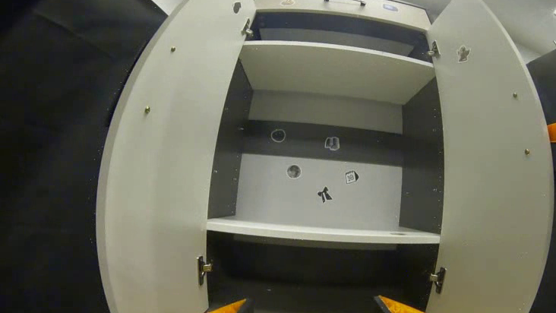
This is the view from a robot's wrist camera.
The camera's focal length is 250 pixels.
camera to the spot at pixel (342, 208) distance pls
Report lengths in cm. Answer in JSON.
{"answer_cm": 66.0}
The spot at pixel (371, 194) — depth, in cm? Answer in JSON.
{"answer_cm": 66.1}
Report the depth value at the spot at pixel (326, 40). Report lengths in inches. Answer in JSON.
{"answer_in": 25.3}
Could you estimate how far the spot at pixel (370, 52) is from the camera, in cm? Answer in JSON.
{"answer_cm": 47.6}
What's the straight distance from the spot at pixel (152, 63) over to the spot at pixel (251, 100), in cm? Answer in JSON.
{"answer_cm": 52.6}
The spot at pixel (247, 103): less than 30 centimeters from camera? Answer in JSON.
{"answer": false}
